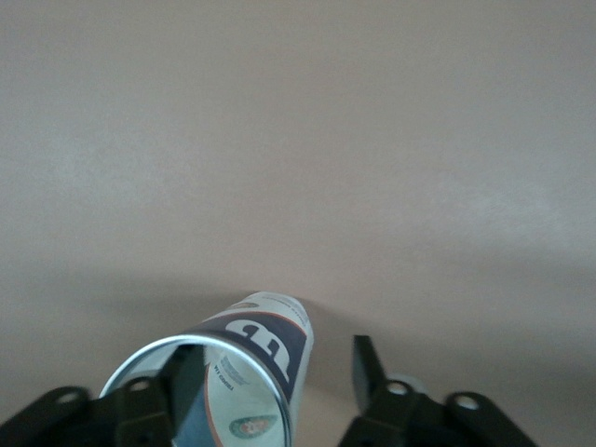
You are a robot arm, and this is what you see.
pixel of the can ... (256, 349)
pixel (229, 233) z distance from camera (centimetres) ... 34
